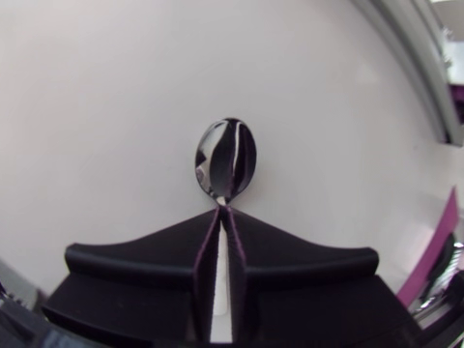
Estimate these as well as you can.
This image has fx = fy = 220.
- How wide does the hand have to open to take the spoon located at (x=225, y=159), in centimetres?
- 3 centimetres
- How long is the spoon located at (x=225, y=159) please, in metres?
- 0.04 metres
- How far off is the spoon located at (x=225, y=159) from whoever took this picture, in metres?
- 0.10 metres
